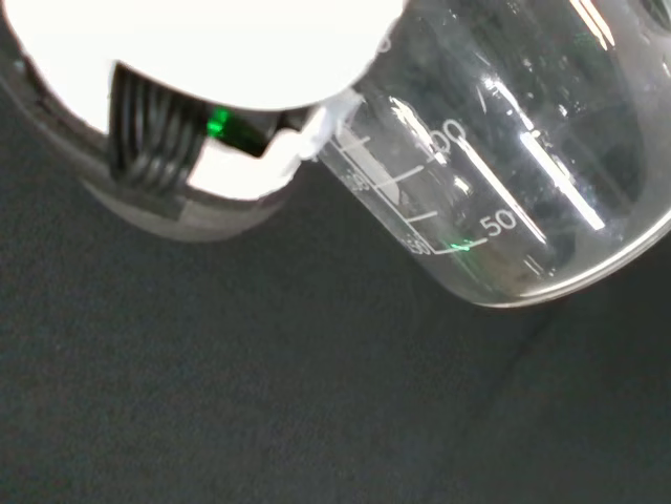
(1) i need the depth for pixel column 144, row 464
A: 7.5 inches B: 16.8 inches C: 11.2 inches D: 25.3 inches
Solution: C
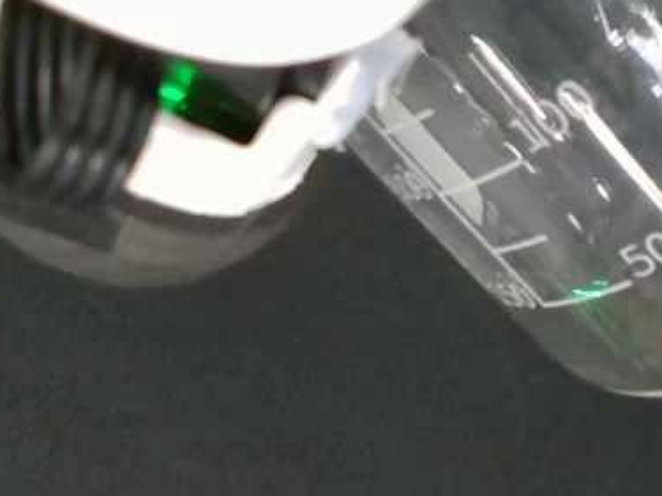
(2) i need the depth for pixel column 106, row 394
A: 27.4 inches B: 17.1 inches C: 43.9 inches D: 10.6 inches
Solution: D
